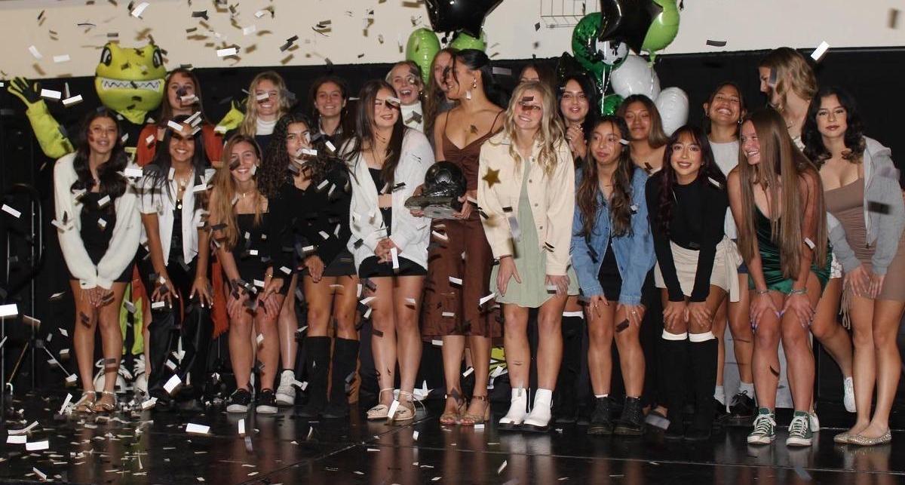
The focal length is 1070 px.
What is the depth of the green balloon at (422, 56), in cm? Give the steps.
Endpoints: (421, 27), (426, 83)
True size: about 31.5 cm
Size in pixels = sqrt((426 - 421)^2 + (83 - 27)^2) = 56 px
Distance = focal length * true size / size in pixels = 1070 * 31.5 / 56 = 601.9 cm
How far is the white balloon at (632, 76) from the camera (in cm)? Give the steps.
Endpoints: (609, 80), (659, 80)
True size: about 26.2 cm
Size in pixels = 659 - 609 = 50 px
Distance = focal length * true size / size in pixels = 1070 * 26.2 / 50 = 560.7 cm
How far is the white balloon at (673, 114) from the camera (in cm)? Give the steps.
Endpoints: (669, 87), (669, 136)
True size: about 25.3 cm
Size in pixels = 136 - 87 = 49 px
Distance = focal length * true size / size in pixels = 1070 * 25.3 / 49 = 552.5 cm
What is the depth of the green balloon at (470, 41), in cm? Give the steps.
Endpoints: (451, 41), (486, 41)
True size: about 19.7 cm
Size in pixels = 486 - 451 = 35 px
Distance = focal length * true size / size in pixels = 1070 * 19.7 / 35 = 602.3 cm
